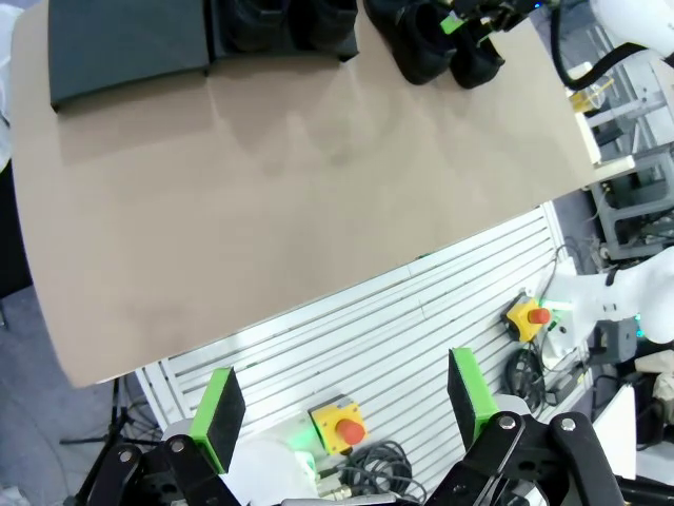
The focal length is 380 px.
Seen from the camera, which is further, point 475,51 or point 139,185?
point 475,51

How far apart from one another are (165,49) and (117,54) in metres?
0.063

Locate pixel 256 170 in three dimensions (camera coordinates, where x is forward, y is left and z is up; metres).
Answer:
(0.501, 0.116, 0.122)

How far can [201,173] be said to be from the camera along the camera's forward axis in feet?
1.545

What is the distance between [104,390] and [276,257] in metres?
1.075

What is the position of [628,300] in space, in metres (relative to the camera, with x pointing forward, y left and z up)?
(0.659, -0.620, -0.088)

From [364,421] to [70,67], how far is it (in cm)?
73.8

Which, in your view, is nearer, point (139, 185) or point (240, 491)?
point (139, 185)

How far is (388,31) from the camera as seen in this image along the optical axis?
1.948 ft

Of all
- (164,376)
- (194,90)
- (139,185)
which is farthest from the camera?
(164,376)

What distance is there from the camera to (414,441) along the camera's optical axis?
0.714 meters

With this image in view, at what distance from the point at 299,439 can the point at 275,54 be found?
24.14 inches

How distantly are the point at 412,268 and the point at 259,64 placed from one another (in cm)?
46.9

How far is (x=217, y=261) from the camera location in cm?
47.0

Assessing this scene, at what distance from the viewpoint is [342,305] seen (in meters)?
0.684

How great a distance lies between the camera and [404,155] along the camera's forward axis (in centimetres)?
60.0

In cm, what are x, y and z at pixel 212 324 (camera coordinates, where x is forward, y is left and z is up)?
(46.0, 16.4, -8.1)

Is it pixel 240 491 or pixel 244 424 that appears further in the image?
pixel 244 424

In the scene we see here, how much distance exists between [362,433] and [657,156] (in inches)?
102.90

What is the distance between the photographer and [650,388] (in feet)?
5.974

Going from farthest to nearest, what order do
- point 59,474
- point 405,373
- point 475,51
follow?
point 59,474 > point 405,373 > point 475,51

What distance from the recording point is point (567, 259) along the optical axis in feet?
3.101

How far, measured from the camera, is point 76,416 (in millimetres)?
1060
